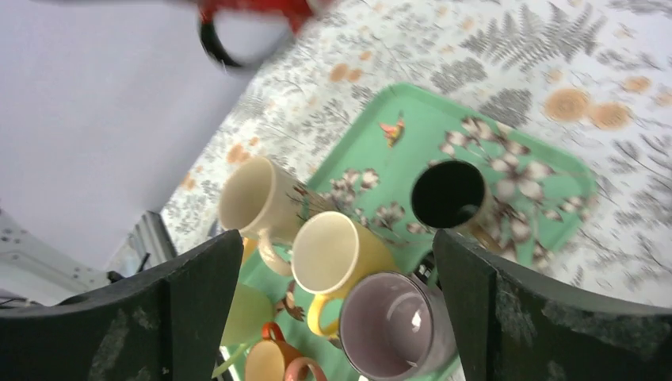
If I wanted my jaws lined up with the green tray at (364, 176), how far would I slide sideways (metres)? right 0.036 metres
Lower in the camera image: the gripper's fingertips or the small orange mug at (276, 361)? the small orange mug at (276, 361)
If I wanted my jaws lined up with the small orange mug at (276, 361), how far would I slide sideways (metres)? left 0.069 metres
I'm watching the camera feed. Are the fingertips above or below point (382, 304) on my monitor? above
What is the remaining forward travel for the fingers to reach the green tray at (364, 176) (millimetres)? ~240 millimetres
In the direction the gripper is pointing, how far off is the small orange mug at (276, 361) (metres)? ~0.018 metres
